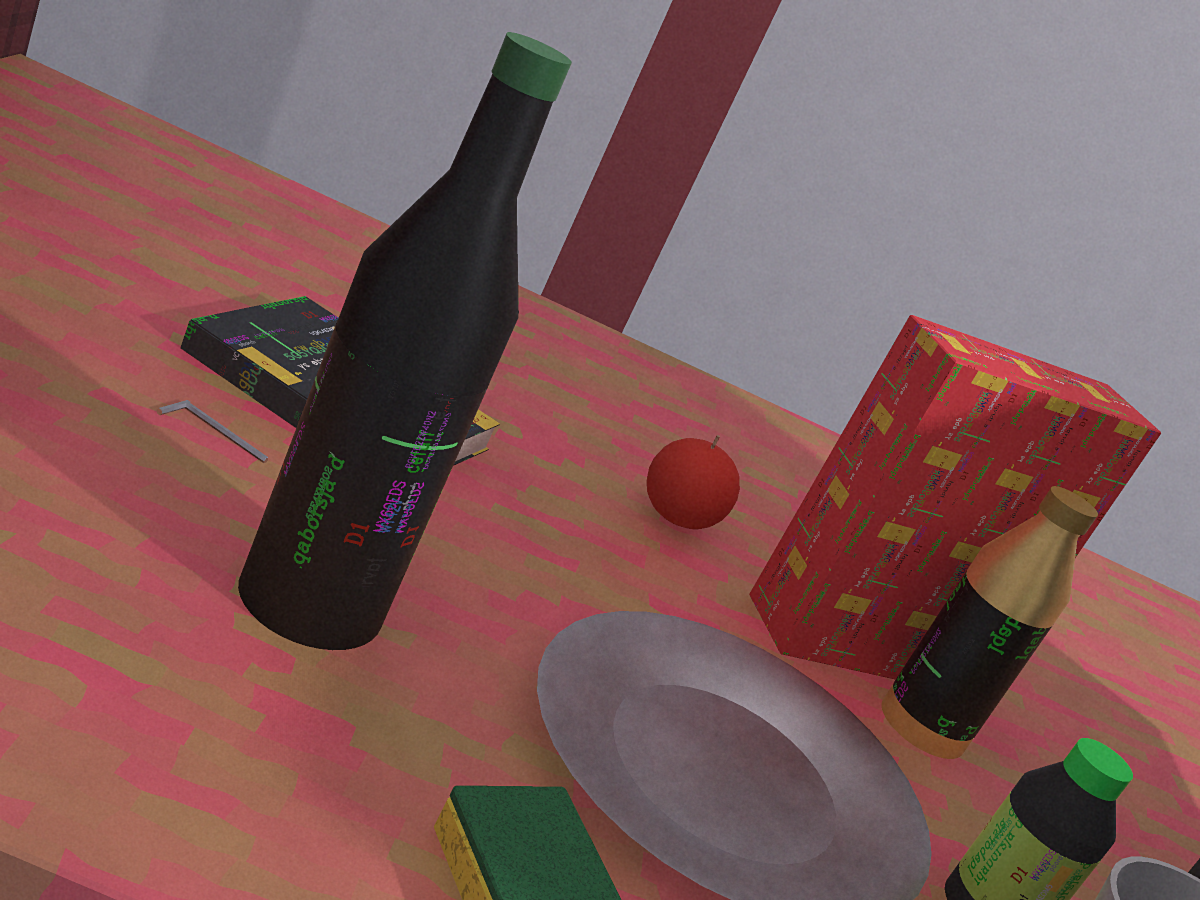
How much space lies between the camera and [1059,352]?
10.041 ft

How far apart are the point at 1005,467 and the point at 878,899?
0.927ft

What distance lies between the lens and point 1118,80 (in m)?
2.833

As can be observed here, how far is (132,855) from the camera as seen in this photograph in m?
0.514

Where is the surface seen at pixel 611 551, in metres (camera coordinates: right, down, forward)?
(0.007, 0.065, 0.878)

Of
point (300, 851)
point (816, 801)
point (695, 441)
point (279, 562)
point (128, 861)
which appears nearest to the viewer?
point (128, 861)

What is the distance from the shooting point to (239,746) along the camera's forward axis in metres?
0.587

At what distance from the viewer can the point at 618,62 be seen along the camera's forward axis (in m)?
2.989

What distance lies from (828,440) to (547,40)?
200.5cm

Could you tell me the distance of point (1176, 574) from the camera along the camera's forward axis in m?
3.206

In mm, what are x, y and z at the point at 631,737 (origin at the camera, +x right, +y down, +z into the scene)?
(16, 149, 706)

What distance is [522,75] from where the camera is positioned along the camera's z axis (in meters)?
0.567

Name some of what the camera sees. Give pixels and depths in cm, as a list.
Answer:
- box (936, 491): 81.5 cm
- bottle (989, 628): 79.3 cm

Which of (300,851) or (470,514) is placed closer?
(300,851)

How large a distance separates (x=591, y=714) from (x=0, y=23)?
2.733 ft

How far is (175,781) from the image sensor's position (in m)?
0.554

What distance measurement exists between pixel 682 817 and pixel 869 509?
0.236 metres

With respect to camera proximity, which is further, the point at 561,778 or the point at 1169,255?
the point at 1169,255
